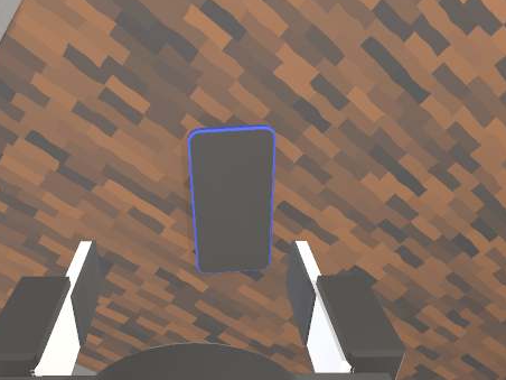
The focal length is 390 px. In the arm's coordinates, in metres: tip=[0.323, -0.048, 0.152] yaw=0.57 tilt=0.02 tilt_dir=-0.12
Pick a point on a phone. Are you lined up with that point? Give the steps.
Phone: pixel (232, 196)
Spot straight below the gripper: (190, 102)
Error right in the image ≈ 0.037 m
Error up in the image ≈ -0.087 m
Image right, in the arm's axes = (cos(yaw), sin(yaw)) = (cos(0.57), sin(0.57)) = (0.842, 0.540)
Image up, in the arm's axes = (-sin(yaw), cos(yaw)) = (-0.540, 0.842)
Move = error right * image right + error up * image up = 0.037 * (0.842, 0.540) + (-0.087) * (-0.540, 0.842) = (0.078, -0.053) m
New position = tip + move = (0.323, -0.048) + (0.078, -0.053) = (0.401, -0.101) m
Length of the move = sqrt(0.078^2 + (-0.053)^2) = 0.094 m
Lined up (within 0.02 m)? 0.094 >= 0.02, so no
